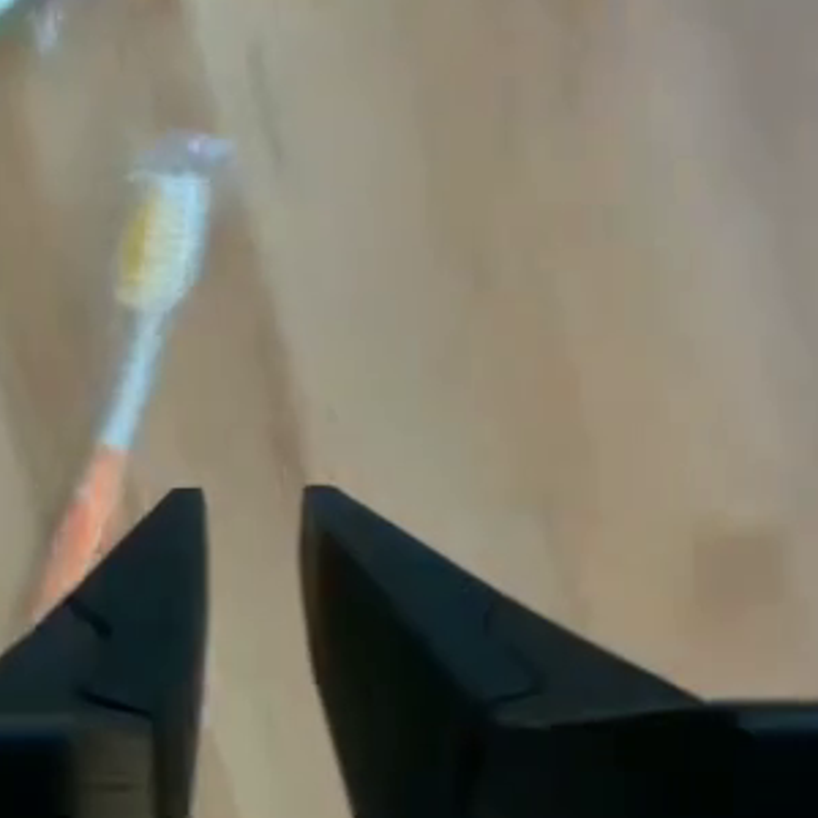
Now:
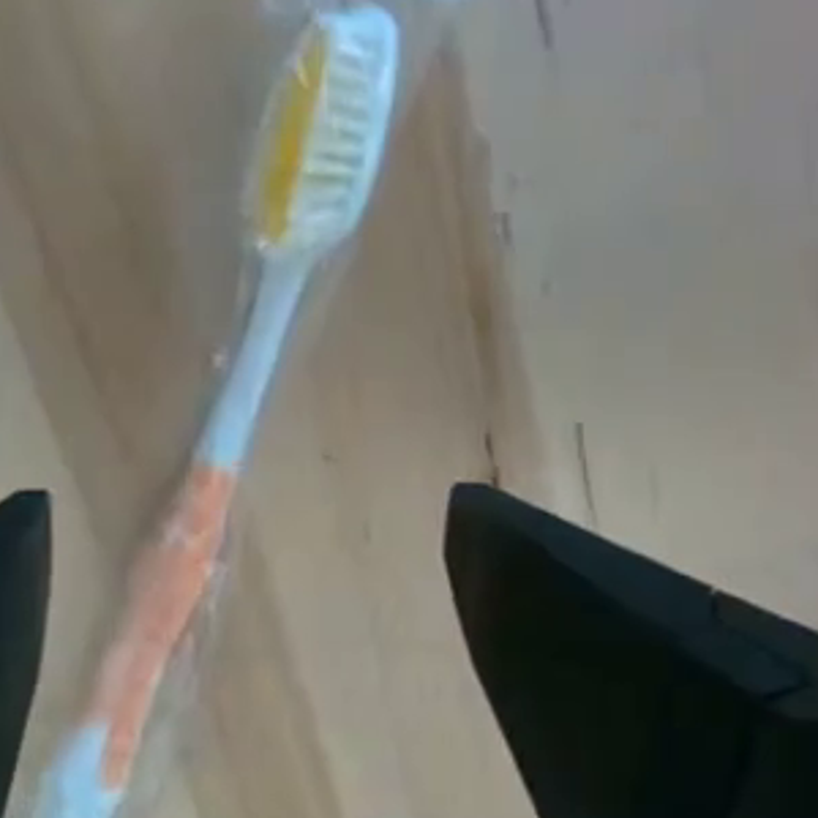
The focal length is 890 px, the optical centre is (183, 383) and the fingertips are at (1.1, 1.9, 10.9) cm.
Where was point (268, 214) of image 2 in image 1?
[129, 276]
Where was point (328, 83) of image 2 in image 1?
[164, 207]
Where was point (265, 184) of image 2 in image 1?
[126, 260]
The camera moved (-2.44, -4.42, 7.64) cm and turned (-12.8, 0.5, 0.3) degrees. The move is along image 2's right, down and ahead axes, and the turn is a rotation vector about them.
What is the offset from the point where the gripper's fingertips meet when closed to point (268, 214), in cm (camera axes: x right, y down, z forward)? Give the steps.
Match in image 1: (129, 276)
Lens distortion: small
Corrected for the turn = (129, 276) rotated by (12.8, -0.5, -0.3) degrees = (117, 65)
Disparity in x = 117 - 268 = -151 px
Pixels from centre = 117 - 183 = -66 px
Depth = (focal length * move right - pixels from centre * move ahead) / disparity = (890 * (-2.44) - (-66) * 7.64) / (-151) = (-2171.6 - (-504.24)) / (-151) = -1667.36 / (-151) = 11.0 cm
Right of the camera = (x - centre x) * depth / focal length = (268 - 183) * 11.0 / 890 = 1.1 cm
Down from the camera = (y - centre y) * depth / focal length = (214 - 383) * 11.0 / 890 = -2.1 cm
From the fingertips = (right, down, depth) - fingertips = (1.1, -2.1, 11.0) - (1.1, 1.9, 10.9) = (0.0, -4.0, 0.1) cm
Would the fingertips close on that exact spot? no
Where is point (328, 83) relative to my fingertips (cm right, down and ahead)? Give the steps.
Match in image 1: (164, 207)
Lens distortion: small
Corrected for the turn = (164, 207) rotated by (12.8, -0.5, -0.3) degrees = (153, -13)
Disparity in x = 153 - 328 = -175 px
Pixels from centre = 153 - 183 = -30 px
Depth = (focal length * move right - pixels from centre * move ahead) / disparity = (890 * (-2.44) - (-30) * 7.64) / (-175) = (-2171.6 - (-229.2)) / (-175) = -1942.4 / (-175) = 11.1 cm
Right of the camera = (x - centre x) * depth / focal length = (328 - 183) * 11.1 / 890 = 1.8 cm
Down from the camera = (y - centre y) * depth / focal length = (83 - 383) * 11.1 / 890 = -3.7 cm
From the fingertips = (right, down, depth) - fingertips = (1.8, -3.7, 11.1) - (1.1, 1.9, 10.9) = (0.7, -5.6, 0.2) cm
Would the fingertips close on that exact spot? no
